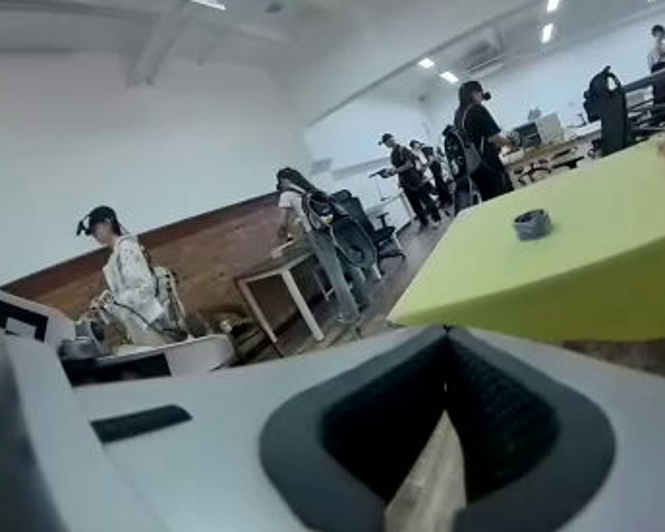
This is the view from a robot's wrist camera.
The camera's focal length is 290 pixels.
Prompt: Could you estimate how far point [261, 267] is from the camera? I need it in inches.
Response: 115.6 in.

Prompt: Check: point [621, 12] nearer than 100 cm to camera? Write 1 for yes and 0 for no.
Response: 0

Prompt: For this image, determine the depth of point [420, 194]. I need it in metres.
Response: 4.594 m.

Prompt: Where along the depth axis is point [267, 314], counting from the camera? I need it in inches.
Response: 127.3 in.

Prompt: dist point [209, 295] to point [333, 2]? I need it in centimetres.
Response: 331.7 cm.

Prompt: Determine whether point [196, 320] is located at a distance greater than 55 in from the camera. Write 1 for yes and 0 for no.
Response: 1

